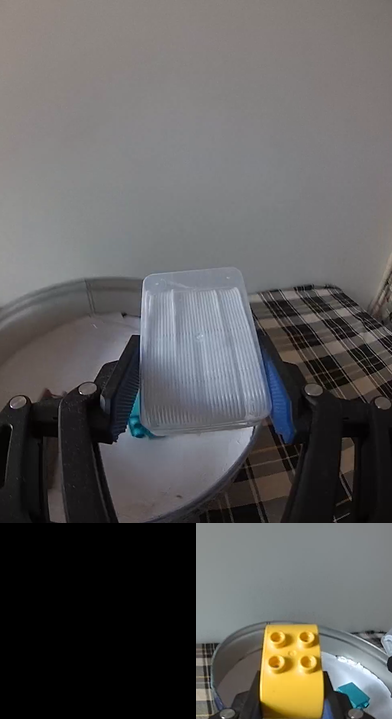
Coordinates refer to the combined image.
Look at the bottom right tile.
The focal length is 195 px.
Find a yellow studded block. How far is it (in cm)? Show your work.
Location: (291, 675)
Edges: (260, 672), (323, 672)
Size in pixels = 323 − 260 = 63 px
Physical size ≈ 3.2 cm
Distance from the camera = focal length × physical size ÷ size in pixels = 195 × 3.2 ÷ 63 = 9.9 cm
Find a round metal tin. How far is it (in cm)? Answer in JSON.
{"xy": [234, 646], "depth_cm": 27.7}
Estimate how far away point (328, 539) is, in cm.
36.9
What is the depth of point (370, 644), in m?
0.322
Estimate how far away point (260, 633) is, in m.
0.327
